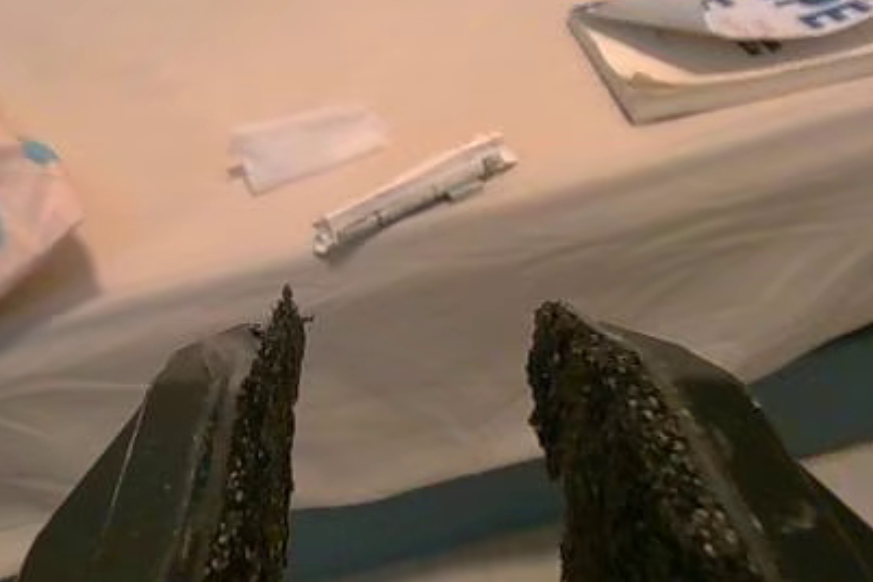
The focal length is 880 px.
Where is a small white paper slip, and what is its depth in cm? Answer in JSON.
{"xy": [309, 144], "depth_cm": 66.4}
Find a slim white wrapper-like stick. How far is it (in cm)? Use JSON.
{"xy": [413, 194], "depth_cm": 59.4}
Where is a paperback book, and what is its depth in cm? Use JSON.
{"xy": [756, 31], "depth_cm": 59.5}
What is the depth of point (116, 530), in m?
0.07
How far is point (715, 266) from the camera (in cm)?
63.2
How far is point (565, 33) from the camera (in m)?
0.71
